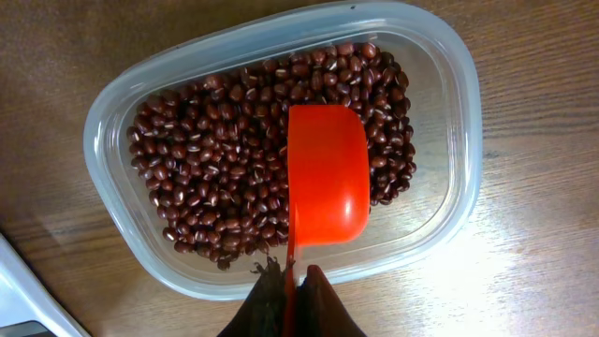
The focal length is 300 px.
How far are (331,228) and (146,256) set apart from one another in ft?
0.297

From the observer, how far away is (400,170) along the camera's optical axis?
0.539 ft

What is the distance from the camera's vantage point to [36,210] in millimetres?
219

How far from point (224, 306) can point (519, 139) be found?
255 millimetres

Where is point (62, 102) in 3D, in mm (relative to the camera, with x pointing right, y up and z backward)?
(-148, 41, -190)

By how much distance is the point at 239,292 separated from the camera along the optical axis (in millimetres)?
151

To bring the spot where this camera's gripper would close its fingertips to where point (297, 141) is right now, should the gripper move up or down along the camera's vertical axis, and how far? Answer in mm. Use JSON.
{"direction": "up", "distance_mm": 44}

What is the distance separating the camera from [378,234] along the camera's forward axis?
0.227 meters

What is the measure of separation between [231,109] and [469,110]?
0.099 metres

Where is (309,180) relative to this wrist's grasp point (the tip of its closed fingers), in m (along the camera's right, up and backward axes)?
(0.005, 0.030, -0.012)

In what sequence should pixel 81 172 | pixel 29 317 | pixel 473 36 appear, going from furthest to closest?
pixel 29 317 > pixel 81 172 > pixel 473 36

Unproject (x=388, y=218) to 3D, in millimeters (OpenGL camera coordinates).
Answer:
(67, -37, -221)

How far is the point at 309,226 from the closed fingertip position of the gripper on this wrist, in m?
0.020

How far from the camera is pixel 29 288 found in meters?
0.224

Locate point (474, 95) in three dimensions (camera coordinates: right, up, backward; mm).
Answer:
(67, 28, -114)

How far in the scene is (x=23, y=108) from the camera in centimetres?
19.1

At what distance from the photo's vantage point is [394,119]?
0.504 ft

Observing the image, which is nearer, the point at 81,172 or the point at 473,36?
the point at 473,36

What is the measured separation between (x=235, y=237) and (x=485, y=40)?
181 millimetres

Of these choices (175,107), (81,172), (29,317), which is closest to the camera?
(175,107)

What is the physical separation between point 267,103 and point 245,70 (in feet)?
0.057

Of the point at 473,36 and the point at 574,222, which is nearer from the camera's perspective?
the point at 473,36

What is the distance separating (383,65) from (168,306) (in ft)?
0.815

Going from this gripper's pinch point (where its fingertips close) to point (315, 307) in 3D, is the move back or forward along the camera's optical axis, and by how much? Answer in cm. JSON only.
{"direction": "back", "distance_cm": 2.9}

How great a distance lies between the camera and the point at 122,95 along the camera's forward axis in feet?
0.381

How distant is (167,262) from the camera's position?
148 mm

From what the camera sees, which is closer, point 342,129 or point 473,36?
point 342,129
